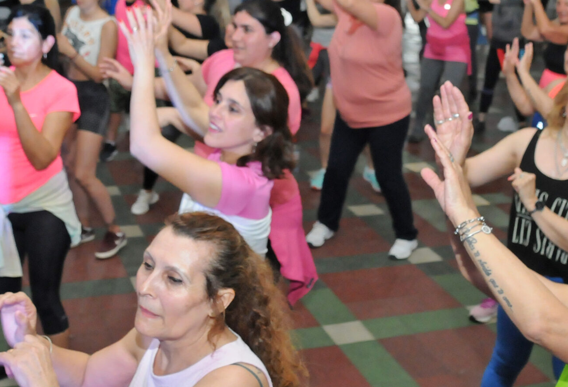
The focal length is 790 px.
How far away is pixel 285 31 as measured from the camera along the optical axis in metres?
3.77

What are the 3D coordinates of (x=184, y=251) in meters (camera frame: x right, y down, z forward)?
(-0.21, 0.12, 1.69)

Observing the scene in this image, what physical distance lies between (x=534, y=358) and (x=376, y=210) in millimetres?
2008

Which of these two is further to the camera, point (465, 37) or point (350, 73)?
point (465, 37)

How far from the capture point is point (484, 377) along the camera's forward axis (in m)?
3.13

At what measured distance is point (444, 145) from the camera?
2.05 metres

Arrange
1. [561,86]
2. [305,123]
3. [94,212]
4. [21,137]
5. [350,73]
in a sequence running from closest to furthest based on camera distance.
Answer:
[21,137], [561,86], [350,73], [94,212], [305,123]

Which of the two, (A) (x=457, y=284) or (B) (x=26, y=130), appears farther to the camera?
(A) (x=457, y=284)

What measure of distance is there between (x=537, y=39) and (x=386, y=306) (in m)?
2.81

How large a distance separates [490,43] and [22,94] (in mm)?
5530

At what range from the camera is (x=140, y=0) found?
5.23 m

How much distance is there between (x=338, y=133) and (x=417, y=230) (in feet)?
3.37

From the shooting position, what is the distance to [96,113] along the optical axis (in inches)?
180

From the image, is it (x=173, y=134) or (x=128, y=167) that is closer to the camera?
(x=173, y=134)

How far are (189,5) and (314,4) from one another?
1750 millimetres

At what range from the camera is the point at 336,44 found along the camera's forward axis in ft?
15.6

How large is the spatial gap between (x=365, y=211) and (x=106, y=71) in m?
3.08

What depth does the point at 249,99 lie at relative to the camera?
264 centimetres

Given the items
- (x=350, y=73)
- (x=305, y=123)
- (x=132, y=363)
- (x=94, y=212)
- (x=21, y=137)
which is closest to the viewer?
(x=132, y=363)

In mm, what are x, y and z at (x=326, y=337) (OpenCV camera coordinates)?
(218, 750, 4148)

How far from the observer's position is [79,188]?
16.4 feet

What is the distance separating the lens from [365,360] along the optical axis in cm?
395

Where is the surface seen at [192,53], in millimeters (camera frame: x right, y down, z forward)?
(-545, -836, 4659)
